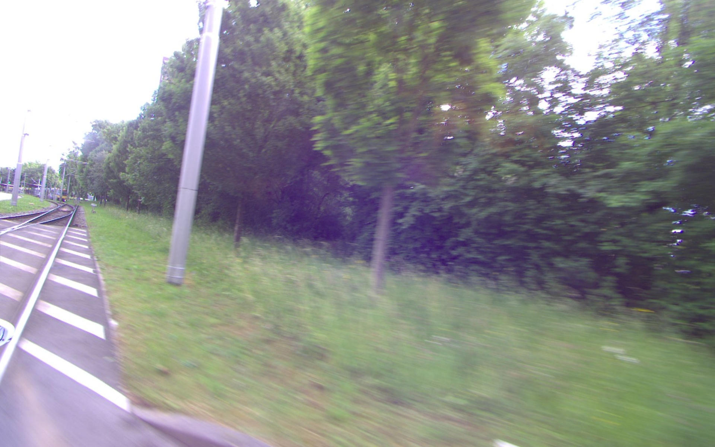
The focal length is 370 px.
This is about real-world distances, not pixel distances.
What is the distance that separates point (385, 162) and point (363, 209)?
28.6ft

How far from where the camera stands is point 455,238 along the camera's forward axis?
11.8 meters

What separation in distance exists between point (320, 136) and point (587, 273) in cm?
757

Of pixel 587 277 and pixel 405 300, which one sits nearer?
pixel 405 300

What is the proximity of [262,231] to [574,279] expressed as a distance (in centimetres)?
2129

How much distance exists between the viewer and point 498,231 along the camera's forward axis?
37.6ft

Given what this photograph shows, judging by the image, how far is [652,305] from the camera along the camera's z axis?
808 centimetres

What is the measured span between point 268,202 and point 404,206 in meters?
16.8

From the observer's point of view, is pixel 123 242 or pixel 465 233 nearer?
pixel 465 233

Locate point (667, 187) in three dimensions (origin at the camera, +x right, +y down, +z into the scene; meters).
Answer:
(6.11, -0.88, 7.27)

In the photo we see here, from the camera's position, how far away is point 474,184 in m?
10.6

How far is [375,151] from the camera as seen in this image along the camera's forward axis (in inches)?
225

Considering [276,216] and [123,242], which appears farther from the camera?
[276,216]

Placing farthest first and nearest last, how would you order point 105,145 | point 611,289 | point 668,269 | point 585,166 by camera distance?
point 105,145, point 585,166, point 611,289, point 668,269

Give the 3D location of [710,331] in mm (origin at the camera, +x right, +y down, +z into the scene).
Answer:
(6330, 1696, 6616)

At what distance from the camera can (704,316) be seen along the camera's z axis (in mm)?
6765

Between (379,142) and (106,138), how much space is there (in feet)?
283

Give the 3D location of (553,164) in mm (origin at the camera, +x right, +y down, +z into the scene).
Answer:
(4824, -1653, 9130)

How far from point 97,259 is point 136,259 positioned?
0.91m

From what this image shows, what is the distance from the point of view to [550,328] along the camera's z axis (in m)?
5.47

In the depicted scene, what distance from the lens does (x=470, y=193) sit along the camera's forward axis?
35.2ft

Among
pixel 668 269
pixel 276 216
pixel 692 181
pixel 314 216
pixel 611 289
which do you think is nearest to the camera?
pixel 692 181

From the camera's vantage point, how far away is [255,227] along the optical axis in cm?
2760
